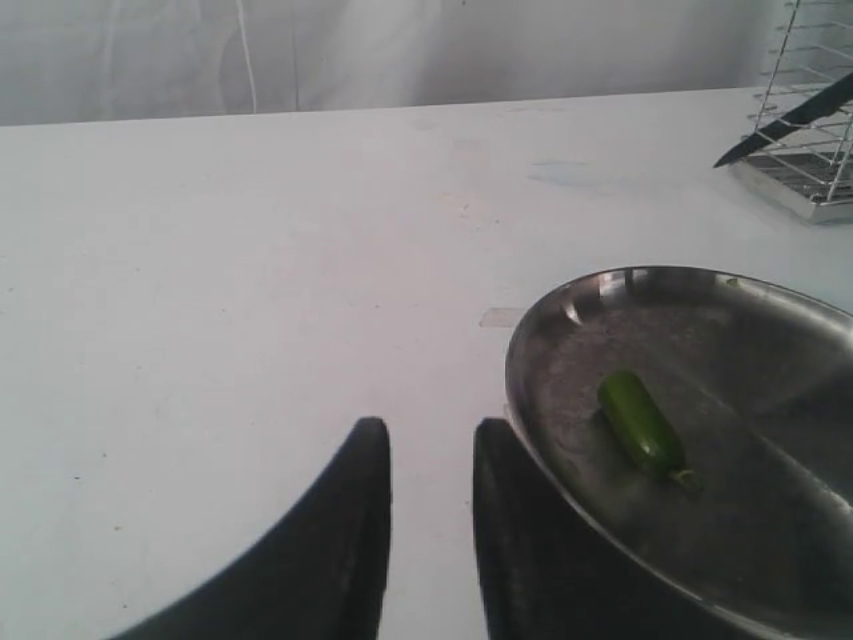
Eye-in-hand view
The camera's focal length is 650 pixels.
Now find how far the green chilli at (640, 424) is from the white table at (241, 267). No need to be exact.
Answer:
About 0.28m
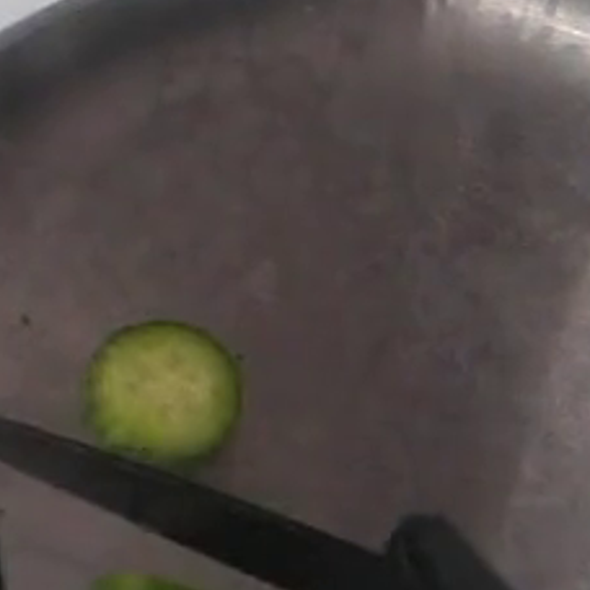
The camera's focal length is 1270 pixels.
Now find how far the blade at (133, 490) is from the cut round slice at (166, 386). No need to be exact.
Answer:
About 0.02m
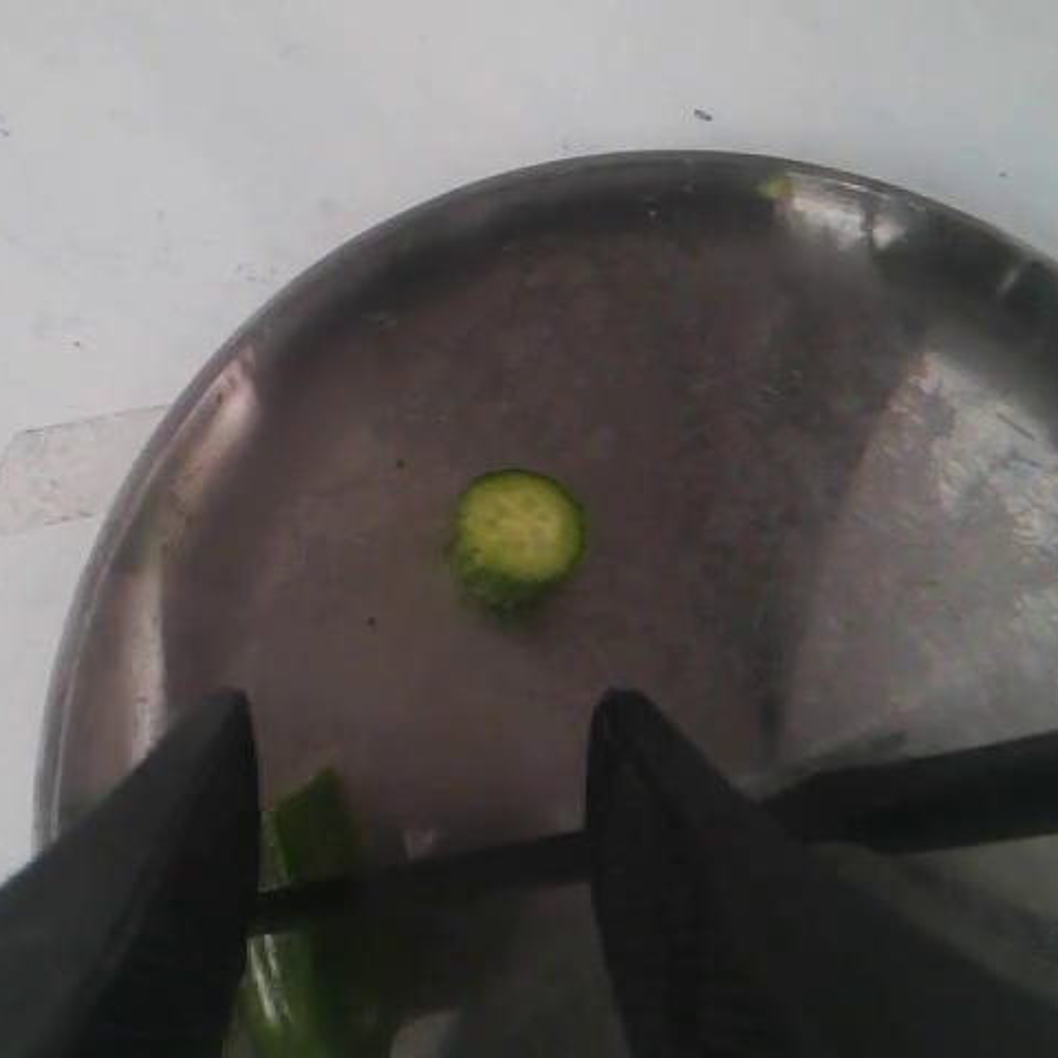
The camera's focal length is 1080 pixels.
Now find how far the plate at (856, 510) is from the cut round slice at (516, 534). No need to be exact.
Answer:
About 0.08m
